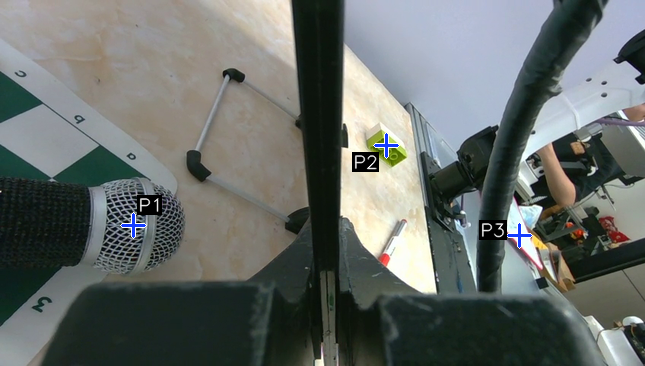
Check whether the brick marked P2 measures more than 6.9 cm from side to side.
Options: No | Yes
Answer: No
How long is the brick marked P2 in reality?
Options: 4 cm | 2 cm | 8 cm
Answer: 8 cm
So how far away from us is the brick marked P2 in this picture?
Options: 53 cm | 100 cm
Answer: 53 cm
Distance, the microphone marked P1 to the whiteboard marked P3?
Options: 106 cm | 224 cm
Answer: 106 cm
